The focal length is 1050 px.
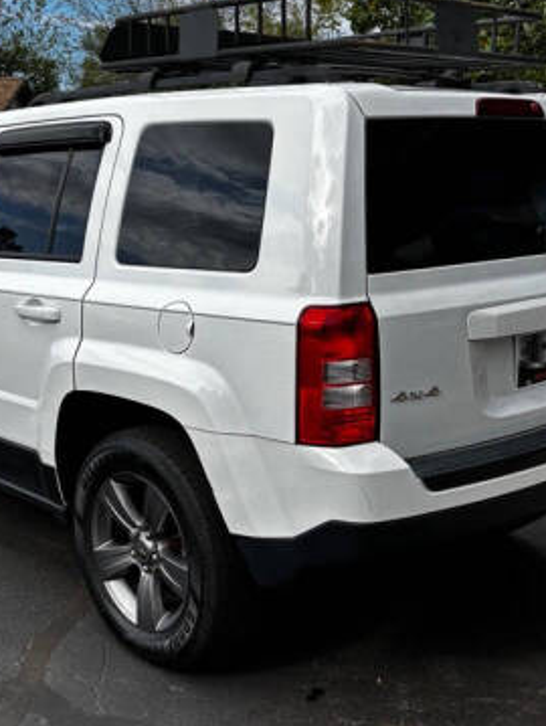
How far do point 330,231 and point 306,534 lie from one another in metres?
0.83

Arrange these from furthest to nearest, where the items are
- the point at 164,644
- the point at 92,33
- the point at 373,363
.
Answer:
the point at 92,33 > the point at 164,644 > the point at 373,363

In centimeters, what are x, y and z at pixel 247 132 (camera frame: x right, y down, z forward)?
(-8, -67, 309)

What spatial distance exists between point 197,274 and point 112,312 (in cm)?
38

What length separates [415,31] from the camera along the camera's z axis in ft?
15.8

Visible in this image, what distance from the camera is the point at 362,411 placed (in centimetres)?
286

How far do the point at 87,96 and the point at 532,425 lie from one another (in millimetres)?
1987

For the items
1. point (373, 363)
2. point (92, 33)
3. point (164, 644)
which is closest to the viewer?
point (373, 363)

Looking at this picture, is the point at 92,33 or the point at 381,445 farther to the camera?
the point at 92,33

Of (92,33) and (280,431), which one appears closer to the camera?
(280,431)

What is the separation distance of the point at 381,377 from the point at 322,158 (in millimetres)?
613

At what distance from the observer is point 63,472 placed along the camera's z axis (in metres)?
3.78

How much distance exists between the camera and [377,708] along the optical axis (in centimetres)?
327

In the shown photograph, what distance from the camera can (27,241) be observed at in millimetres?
3894

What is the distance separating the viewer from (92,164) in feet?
12.0

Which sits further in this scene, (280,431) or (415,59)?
(415,59)

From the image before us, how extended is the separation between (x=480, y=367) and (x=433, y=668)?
109cm

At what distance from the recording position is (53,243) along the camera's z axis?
148 inches

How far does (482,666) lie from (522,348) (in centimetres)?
109

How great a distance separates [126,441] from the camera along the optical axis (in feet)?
11.1

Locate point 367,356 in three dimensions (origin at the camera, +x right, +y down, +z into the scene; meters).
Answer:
(0.25, -0.02, 2.84)

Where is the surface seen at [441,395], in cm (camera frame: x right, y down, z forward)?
(48, 9, 303)

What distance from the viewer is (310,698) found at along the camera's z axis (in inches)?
131
